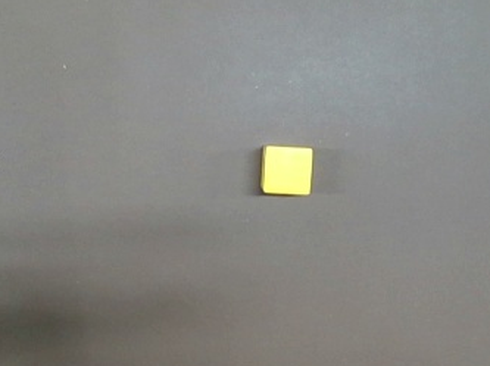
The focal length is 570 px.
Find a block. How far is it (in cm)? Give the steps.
Pixel: (286, 165)
Endpoints: (261, 169), (311, 172)
Size in pixels = √((311 - 261)² + (172 - 169)²) = 50 px
Physical size ≈ 5.4 cm
Distance from the camera = focal length × physical size / size in pixels = 570 × 5.4 / 50 = 61.6 cm
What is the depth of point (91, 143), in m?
0.652
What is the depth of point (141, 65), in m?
0.639
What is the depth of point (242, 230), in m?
0.667
